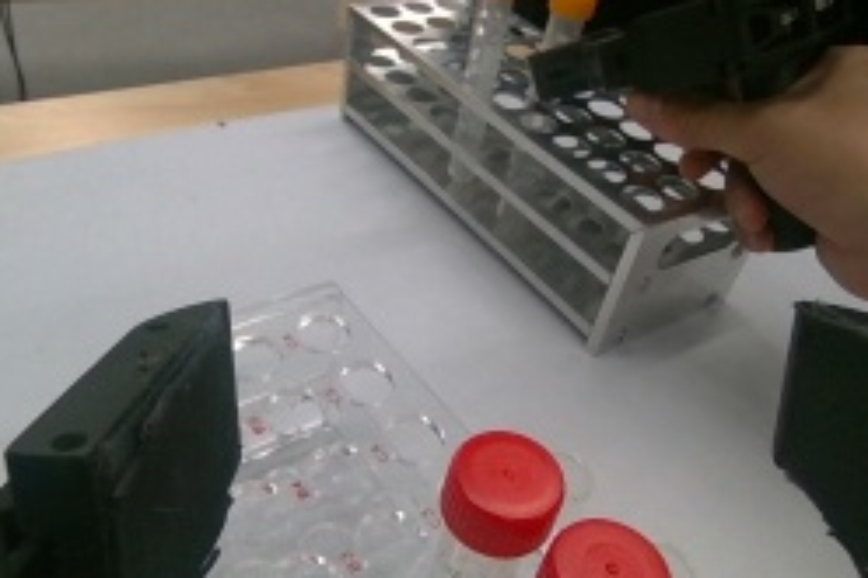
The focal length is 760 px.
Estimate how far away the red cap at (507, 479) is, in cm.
13.7
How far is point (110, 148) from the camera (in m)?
0.421
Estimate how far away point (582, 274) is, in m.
0.356
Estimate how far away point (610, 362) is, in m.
0.354
